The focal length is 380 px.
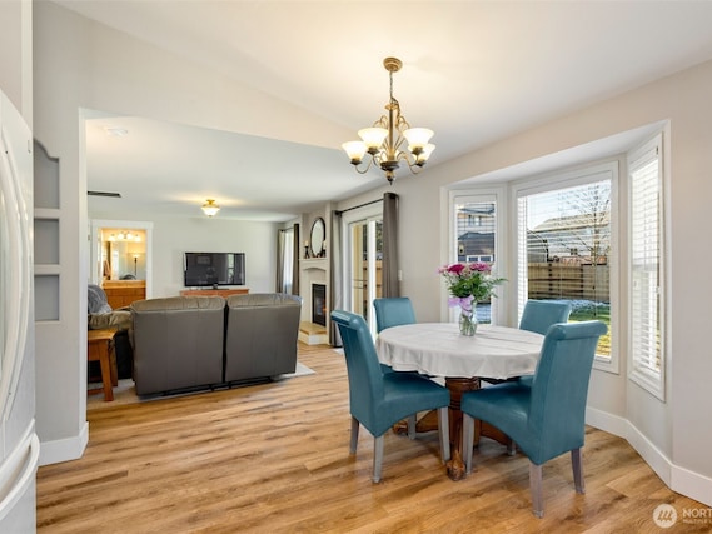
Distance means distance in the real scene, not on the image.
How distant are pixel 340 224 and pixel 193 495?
4565 mm

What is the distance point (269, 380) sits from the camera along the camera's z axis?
14.0 ft

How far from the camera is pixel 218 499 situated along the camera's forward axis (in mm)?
2119

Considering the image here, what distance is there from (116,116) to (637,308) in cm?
404

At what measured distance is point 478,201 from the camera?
3946 mm

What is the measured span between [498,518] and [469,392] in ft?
2.29

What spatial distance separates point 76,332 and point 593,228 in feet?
13.0

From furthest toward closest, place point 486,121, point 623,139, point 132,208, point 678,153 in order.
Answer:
point 132,208 → point 486,121 → point 623,139 → point 678,153

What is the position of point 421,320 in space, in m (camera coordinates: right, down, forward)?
(0.76, 0.62, 4.38)

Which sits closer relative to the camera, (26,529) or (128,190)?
(26,529)

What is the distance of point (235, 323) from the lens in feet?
12.9

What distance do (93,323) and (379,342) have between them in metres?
3.01

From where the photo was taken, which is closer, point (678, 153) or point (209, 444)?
point (678, 153)

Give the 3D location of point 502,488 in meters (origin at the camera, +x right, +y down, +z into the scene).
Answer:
(0.85, 1.28, 2.16)

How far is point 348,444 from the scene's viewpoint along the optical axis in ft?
8.97

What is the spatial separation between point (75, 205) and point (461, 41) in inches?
106

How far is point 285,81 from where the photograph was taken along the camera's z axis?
302cm

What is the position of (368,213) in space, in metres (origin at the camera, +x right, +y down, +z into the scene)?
(0.19, -0.77, 5.43)

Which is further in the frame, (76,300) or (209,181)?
(209,181)

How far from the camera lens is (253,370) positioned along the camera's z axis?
4.08 m

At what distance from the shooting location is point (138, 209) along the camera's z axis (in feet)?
23.3

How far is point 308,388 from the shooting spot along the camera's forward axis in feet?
13.1

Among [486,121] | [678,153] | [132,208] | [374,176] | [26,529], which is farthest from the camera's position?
[132,208]
